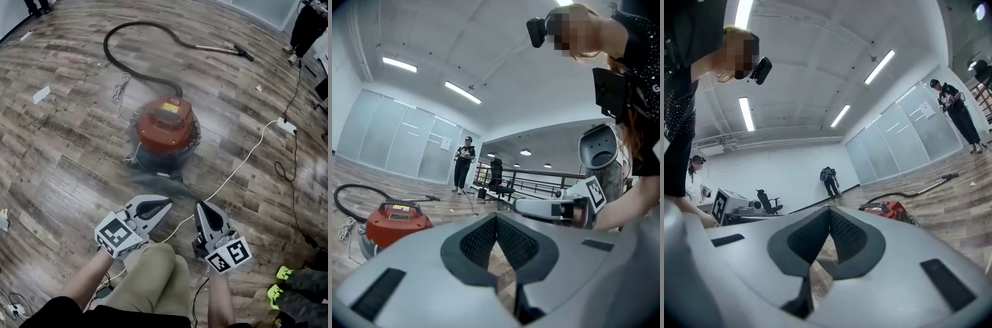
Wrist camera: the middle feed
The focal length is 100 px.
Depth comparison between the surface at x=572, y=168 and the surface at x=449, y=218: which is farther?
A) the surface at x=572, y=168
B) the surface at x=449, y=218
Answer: A
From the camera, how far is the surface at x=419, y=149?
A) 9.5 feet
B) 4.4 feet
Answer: A
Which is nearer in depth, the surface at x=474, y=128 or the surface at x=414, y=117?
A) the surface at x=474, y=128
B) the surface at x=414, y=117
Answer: B
